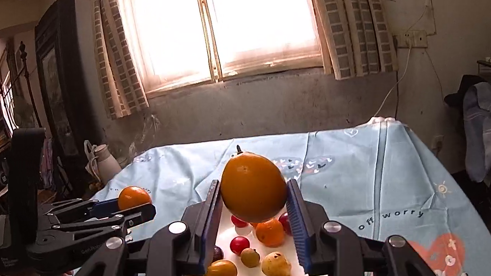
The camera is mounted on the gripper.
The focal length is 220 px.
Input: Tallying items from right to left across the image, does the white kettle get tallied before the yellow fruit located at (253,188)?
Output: No
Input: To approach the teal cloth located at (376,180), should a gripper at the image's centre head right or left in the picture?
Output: Right
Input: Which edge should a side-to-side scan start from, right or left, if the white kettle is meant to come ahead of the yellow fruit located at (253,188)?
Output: Left
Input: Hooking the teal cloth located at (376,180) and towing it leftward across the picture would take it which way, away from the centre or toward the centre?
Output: Toward the centre
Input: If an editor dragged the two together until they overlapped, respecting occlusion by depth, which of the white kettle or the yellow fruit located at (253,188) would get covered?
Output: The white kettle
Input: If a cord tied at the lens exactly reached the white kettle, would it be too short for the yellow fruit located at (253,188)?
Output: No
